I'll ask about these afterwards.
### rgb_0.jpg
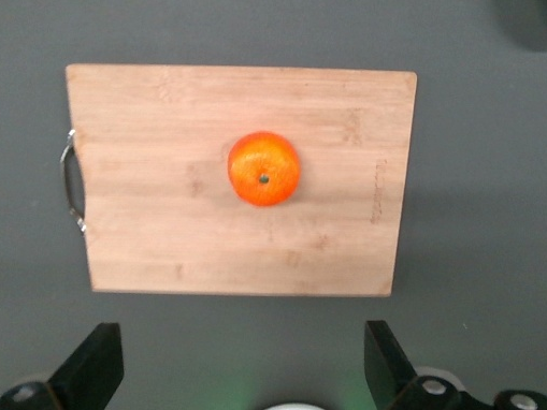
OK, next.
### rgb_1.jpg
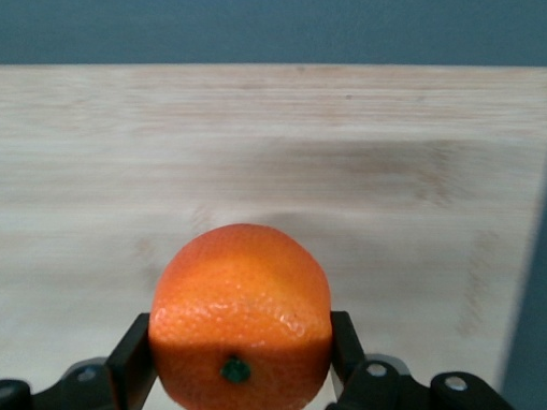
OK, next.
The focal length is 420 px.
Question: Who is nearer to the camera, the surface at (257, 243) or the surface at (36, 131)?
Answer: the surface at (257, 243)

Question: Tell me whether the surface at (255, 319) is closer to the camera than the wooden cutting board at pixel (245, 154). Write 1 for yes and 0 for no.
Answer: 1

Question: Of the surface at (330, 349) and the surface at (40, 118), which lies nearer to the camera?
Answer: the surface at (330, 349)

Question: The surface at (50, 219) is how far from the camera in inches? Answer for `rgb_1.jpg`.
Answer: ~9.2 inches

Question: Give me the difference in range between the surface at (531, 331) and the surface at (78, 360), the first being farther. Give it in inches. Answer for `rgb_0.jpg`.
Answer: ~14.9 inches

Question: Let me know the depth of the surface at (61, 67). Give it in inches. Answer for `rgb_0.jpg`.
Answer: ~15.5 inches

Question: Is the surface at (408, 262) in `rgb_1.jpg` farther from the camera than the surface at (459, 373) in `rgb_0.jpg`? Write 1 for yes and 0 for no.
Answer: 0

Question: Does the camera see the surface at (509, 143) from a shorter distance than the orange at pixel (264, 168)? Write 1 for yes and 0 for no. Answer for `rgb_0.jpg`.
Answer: 0

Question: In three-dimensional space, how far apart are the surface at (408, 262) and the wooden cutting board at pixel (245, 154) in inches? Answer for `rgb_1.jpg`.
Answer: ~4.3 inches

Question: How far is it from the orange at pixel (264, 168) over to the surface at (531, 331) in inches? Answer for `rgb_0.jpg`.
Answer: ~15.4 inches

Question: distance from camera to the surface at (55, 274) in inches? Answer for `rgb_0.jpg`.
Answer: ~18.3 inches

